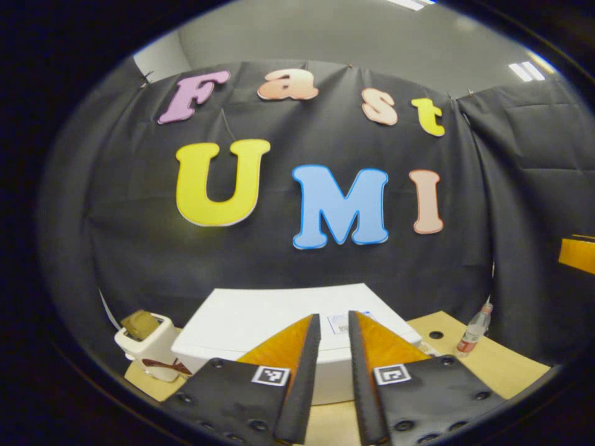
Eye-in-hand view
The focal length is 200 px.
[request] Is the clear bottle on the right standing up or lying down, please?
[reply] It's standing upright.
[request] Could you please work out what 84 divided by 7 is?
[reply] It's 12.
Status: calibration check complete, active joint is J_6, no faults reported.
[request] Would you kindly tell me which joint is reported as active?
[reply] The active joint is reported as J_6.
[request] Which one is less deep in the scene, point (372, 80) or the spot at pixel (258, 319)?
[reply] the spot at pixel (258, 319)
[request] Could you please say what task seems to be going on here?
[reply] The gripper seems to be reaching towards the white box-like object on the table, though its exact goal isn't clear.
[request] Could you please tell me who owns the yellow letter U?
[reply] Sorry, the photo can't show that.
